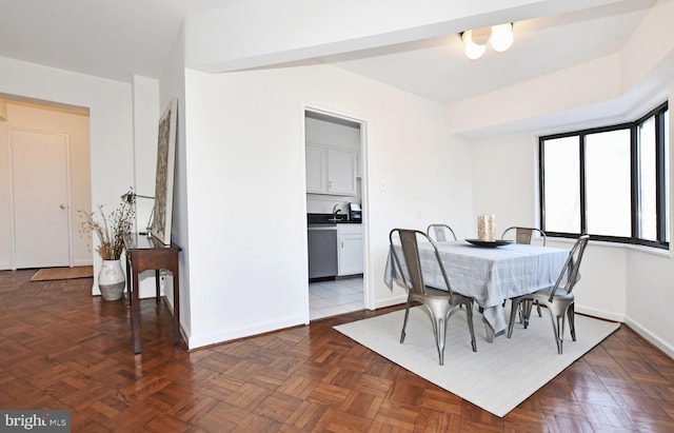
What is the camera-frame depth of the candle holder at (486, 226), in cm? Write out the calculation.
Edge pixels: (486, 214), (486, 241)
Real size parallel to the image plane ~ 24.0 cm
Size in pixels = 241 - 214 = 27 px
Focal length ~ 320 px
Distance = focal length * real size / size in pixels = 320 * 24.0 / 27 = 284.4 cm
